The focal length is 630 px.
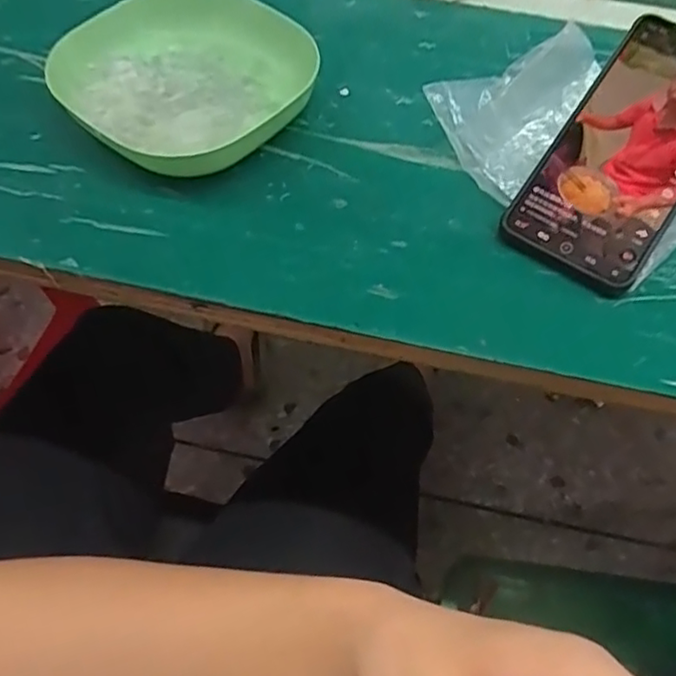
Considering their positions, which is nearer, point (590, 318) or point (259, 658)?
point (259, 658)

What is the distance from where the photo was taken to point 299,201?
373 mm

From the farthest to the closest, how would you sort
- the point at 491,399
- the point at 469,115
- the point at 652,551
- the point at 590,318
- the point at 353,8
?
the point at 491,399 > the point at 652,551 > the point at 353,8 > the point at 469,115 > the point at 590,318

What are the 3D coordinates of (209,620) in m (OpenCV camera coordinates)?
(-0.052, 0.115, 0.252)

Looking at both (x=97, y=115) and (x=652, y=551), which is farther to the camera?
(x=652, y=551)

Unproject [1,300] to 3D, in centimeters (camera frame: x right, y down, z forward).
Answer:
(-69.0, -7.3, 133.8)

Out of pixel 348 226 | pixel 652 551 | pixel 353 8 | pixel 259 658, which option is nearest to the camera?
pixel 259 658

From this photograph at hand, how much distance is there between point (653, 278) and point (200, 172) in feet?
0.839

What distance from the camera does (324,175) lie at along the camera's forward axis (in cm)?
38.5

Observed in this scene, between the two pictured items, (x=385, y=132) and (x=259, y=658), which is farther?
(x=385, y=132)

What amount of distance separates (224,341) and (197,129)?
0.757 m

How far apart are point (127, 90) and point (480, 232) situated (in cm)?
23.5

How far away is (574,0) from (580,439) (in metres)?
0.822

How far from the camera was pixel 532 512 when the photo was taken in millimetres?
1041

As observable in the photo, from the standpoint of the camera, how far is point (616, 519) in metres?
1.052

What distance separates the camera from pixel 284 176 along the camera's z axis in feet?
1.256

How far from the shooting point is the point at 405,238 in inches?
14.06

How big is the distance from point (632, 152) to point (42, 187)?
33.5cm

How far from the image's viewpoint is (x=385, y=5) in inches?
19.20

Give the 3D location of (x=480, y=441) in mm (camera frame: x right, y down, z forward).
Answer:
(257, 187, 1124)

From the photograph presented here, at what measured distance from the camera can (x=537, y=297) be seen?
13.22 inches

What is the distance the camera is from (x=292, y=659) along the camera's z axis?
0.776ft

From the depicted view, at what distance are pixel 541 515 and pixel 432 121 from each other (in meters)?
0.810
